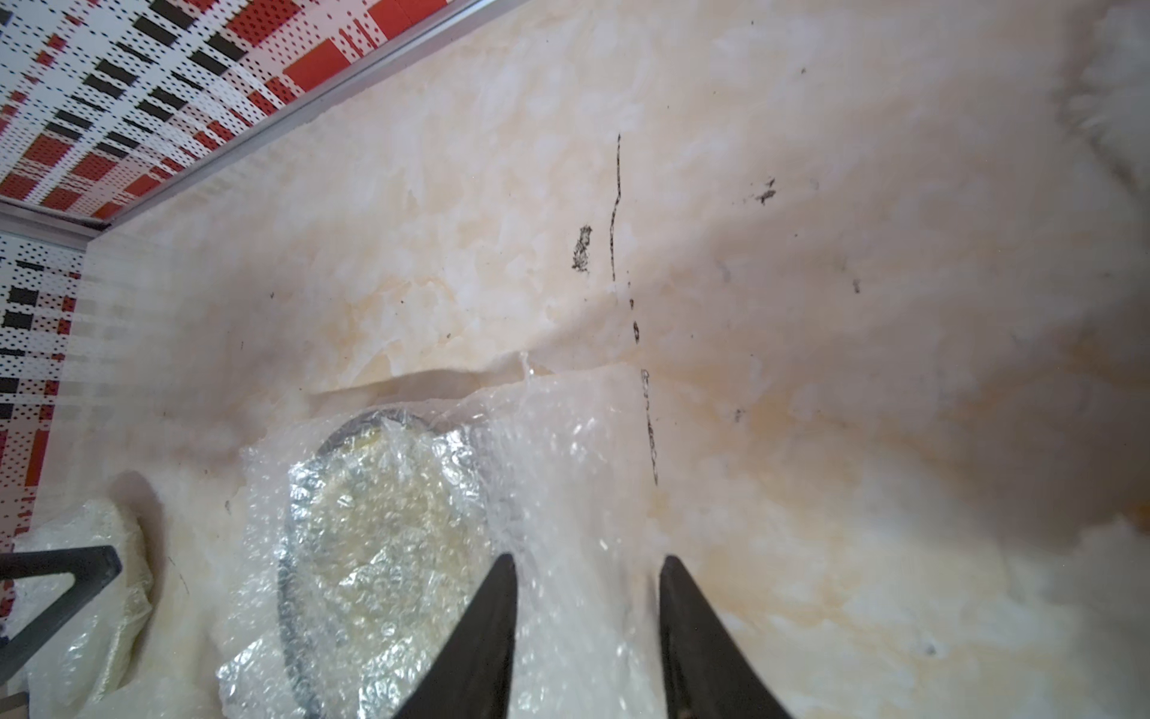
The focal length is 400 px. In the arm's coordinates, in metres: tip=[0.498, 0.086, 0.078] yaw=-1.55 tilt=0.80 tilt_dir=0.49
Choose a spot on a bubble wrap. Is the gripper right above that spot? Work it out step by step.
Bubble wrap: at (393, 495)
Spot straight below the gripper: (653, 536)
Gap right in the image ≈ -0.118 m
Gap up in the image ≈ 0.010 m
Image right, in the arm's axes = (cos(yaw), sin(yaw)) = (cos(-1.55), sin(-1.55)) = (0.021, -1.000)
Image up, in the arm's axes = (-sin(yaw), cos(yaw)) = (1.000, 0.021)
Move = gap right × image right + gap up × image up = -0.118 × (0.021, -1.000) + 0.010 × (1.000, 0.021) = (0.008, 0.118) m
Target = tip + move = (0.498, 0.086) + (0.008, 0.118) = (0.506, 0.204) m
Length of the move = √(0.008² + 0.118²) = 0.118 m
Lined up (within 0.02 m)? 0.118 ≥ 0.02, so no
